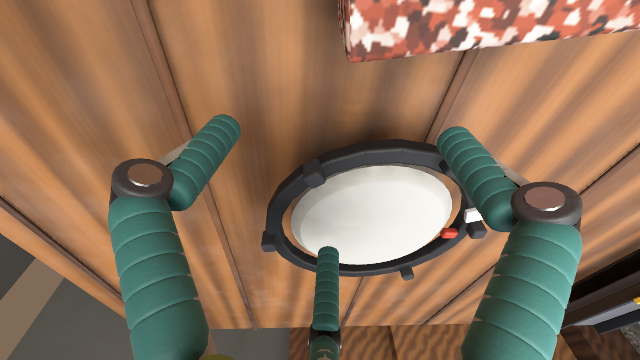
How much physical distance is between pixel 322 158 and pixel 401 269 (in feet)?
0.489

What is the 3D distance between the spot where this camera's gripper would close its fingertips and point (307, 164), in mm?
19

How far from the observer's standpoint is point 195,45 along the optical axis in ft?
0.461

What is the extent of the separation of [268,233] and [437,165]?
121mm

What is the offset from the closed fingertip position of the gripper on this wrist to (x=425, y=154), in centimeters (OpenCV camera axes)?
(5.0, -1.5, 0.5)

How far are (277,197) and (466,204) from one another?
0.127m

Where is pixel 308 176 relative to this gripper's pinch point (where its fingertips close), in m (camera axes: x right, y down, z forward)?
(-0.013, -0.003, 0.002)

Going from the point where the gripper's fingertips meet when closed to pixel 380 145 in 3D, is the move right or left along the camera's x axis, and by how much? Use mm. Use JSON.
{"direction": "right", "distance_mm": 25}

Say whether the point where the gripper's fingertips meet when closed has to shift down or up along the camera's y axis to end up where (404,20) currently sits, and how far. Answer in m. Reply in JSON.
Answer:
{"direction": "up", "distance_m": 0.054}

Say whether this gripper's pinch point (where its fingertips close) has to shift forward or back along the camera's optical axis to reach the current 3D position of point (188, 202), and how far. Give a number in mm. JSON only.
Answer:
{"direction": "back", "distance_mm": 54}

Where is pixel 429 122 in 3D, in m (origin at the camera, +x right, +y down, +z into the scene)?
(0.080, -0.042, 0.182)

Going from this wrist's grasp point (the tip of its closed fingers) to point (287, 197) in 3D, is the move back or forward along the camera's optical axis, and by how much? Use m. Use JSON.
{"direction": "forward", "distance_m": 0.025}

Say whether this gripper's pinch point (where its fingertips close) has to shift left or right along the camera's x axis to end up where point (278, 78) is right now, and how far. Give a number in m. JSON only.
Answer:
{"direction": "left", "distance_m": 0.033}

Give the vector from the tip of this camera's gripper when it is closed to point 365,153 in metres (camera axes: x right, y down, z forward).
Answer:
(0.017, -0.015, 0.003)

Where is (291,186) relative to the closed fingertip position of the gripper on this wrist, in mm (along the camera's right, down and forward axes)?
(-24, 3, 18)

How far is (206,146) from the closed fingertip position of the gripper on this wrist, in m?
0.064

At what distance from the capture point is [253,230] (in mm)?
270

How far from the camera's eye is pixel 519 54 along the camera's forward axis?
0.496ft

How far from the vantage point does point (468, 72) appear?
0.158 metres

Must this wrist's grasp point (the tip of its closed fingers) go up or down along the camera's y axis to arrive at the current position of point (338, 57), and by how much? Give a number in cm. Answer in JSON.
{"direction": "up", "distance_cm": 7.4}
